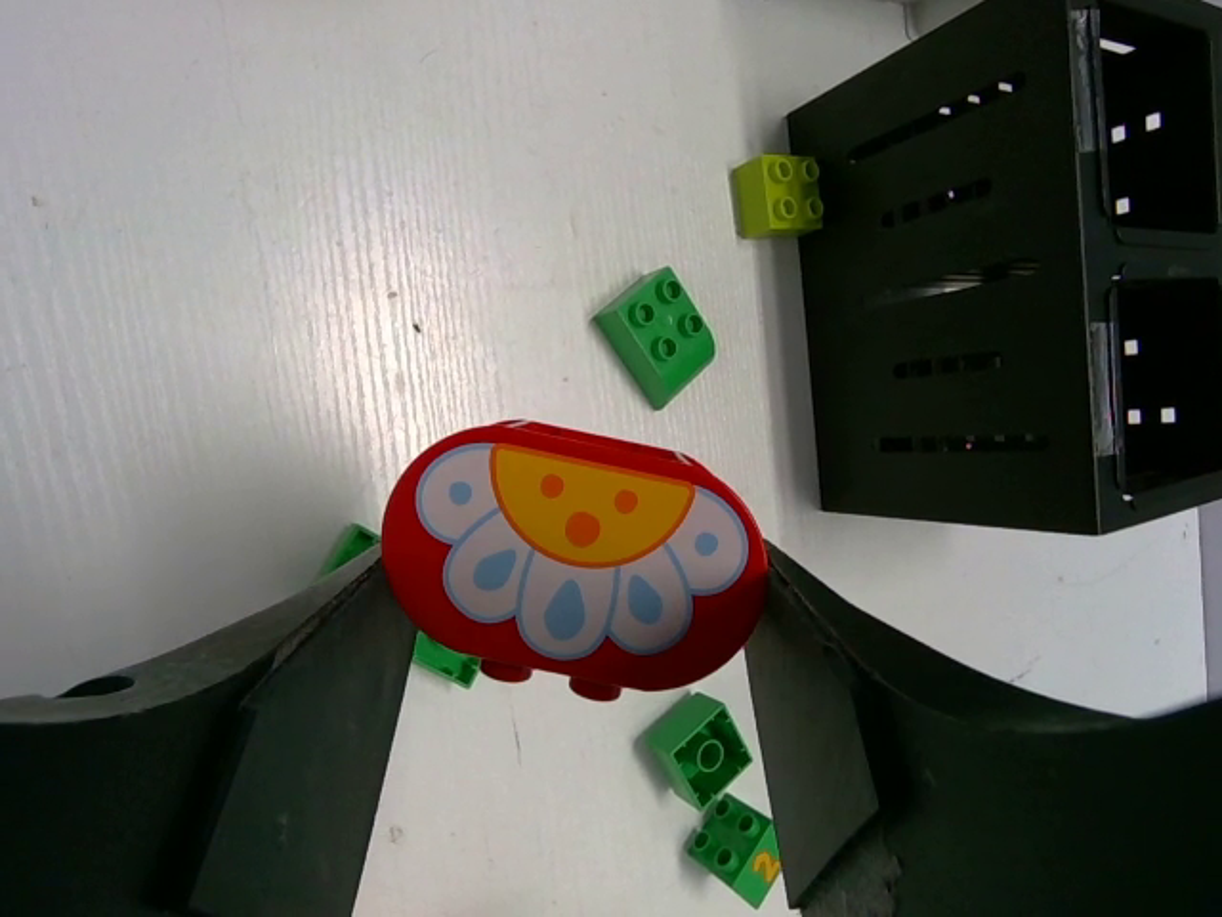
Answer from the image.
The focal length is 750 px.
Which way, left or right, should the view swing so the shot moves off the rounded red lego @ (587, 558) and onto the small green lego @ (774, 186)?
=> right
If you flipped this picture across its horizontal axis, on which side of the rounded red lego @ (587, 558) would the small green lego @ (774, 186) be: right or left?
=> right
